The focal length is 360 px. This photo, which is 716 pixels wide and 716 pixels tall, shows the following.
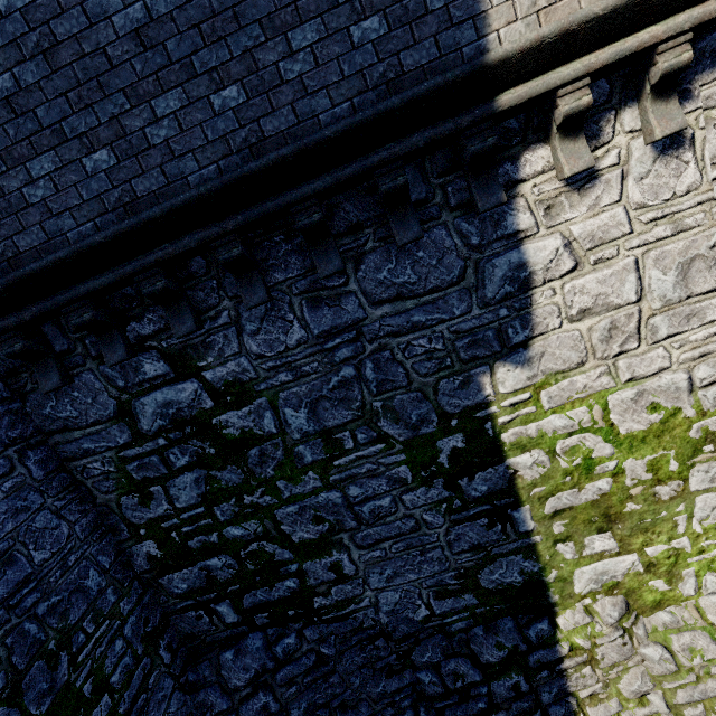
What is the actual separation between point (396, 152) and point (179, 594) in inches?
282

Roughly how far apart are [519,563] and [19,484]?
712cm

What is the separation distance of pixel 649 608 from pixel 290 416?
6.56 meters

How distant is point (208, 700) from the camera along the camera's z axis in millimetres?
5727

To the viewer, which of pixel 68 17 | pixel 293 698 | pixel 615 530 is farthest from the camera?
pixel 293 698

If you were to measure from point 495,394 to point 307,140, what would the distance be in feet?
12.5

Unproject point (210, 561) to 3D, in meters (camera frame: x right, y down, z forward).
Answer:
(-2.32, 3.20, 5.64)

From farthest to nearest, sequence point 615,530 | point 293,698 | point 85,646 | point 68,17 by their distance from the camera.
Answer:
point 293,698 > point 615,530 > point 85,646 > point 68,17

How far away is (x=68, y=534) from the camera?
4938 mm

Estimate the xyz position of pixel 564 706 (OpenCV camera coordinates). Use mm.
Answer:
(3336, 5631, 5785)

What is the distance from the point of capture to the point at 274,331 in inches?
184

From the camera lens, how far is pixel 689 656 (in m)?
5.58

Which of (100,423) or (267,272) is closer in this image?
(267,272)

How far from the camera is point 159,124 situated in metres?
3.64

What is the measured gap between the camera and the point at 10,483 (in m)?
4.50

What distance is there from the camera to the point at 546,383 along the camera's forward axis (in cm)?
483

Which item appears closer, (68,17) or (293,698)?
(68,17)

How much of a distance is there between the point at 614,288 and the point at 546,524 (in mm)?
3525

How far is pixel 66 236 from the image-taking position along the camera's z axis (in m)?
3.93

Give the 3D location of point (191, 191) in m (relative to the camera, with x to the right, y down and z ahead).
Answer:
(-1.74, -1.74, 3.74)

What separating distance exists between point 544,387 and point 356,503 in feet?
10.3

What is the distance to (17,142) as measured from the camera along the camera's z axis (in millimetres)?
3693

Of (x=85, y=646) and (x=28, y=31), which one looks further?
(x=85, y=646)
